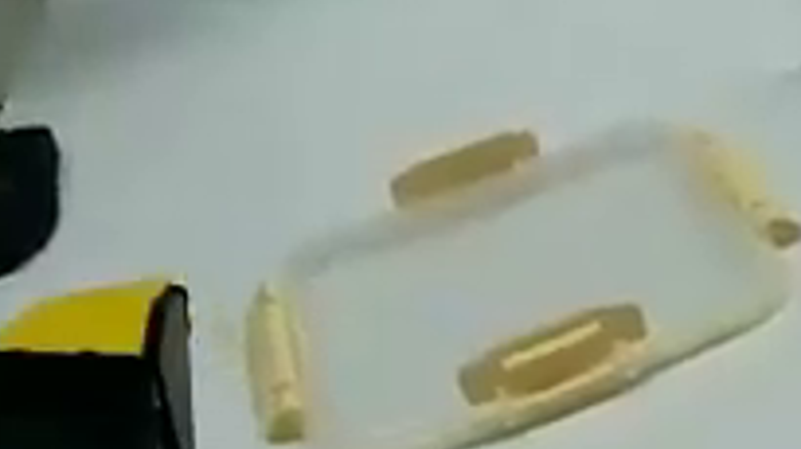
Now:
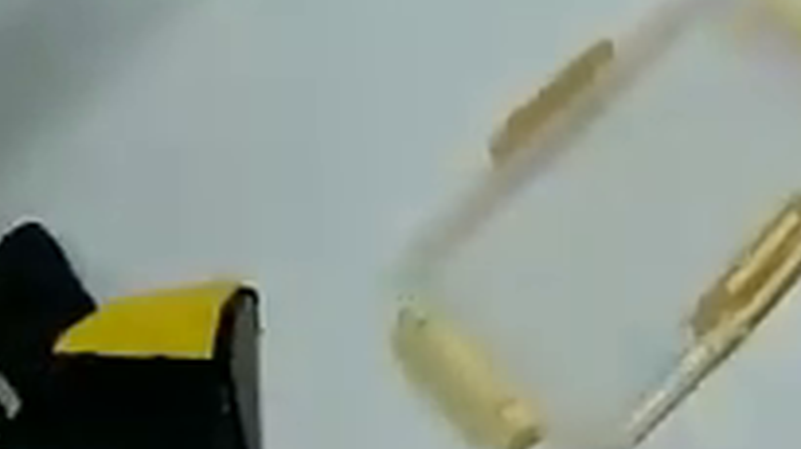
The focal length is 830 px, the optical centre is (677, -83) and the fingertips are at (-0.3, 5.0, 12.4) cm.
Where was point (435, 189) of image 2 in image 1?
[347, 212]
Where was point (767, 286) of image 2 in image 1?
[564, 387]
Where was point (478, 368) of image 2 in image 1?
[286, 353]
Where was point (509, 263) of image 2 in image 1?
[371, 291]
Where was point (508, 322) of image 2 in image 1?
[342, 336]
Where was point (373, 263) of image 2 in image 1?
[269, 250]
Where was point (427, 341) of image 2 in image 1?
[264, 315]
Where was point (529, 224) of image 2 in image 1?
[406, 267]
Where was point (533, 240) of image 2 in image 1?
[402, 280]
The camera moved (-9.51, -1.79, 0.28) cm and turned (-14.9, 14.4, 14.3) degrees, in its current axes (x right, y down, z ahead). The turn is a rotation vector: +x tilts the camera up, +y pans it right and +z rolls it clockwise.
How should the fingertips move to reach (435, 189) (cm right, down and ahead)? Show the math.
In image 1: (347, 212)
Lens distortion: large, but it has little effect on this depth
Without the rotation = (347, 212) rotated by (14.9, -14.4, -14.3) degrees = (177, 109)
Shift in x = 177 - 435 = -258 px
Pixels from centre = 177 - 677 = -500 px
Depth = (focal length · move right - pixels from centre · move ahead) / shift = (830 · (-9.51) - (-500) · 0.28) / (-258) = (-7893.3 - (-140)) / (-258) = -7753.3 / (-258) = 30.1 cm
Right of the camera ≈ -9.4 cm
Down from the camera ≈ 10.5 cm
Offset = (right, down, depth) - fingertips = (-9.4, 10.5, 30.1) - (-0.3, 5.0, 12.4) = (-9.1, 5.5, 17.7) cm
Between the fingers? no
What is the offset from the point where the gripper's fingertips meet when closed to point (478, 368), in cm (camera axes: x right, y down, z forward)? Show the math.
In image 1: (286, 353)
Lens distortion: too large to triangulate
Estimated depth ≈ 23.5 cm
Right of the camera ≈ -6.4 cm
Down from the camera ≈ 14.6 cm
Offset = (right, down, depth) - fingertips = (-6.4, 14.6, 23.5) - (-0.3, 5.0, 12.4) = (-6.1, 9.6, 11.1) cm
Between the fingers? no
